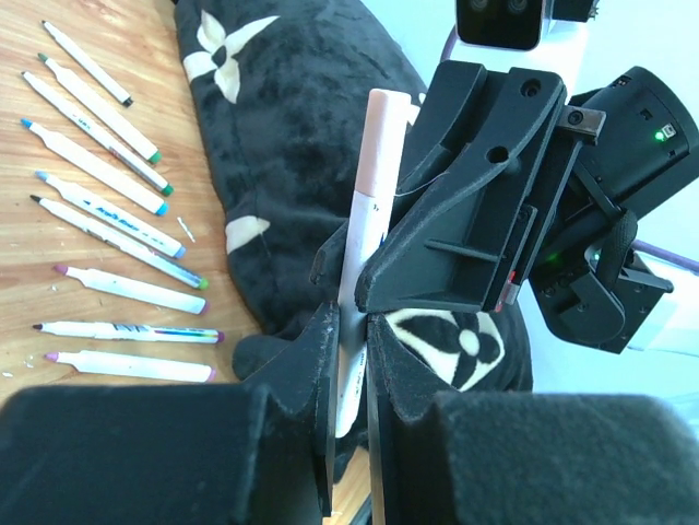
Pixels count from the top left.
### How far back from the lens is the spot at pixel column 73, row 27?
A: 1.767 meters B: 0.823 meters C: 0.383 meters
C

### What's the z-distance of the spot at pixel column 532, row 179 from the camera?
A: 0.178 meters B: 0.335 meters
A

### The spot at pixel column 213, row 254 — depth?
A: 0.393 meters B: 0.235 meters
A

